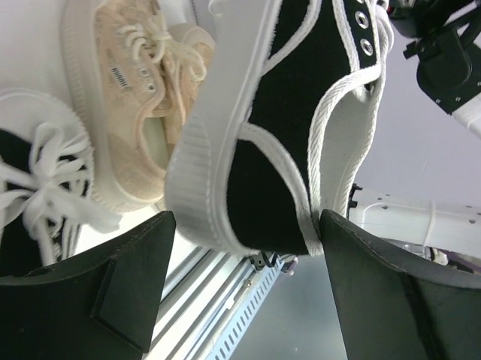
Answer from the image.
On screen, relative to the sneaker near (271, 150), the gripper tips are lower.
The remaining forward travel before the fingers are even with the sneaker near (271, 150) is 12 mm.
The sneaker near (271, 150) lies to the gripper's right.
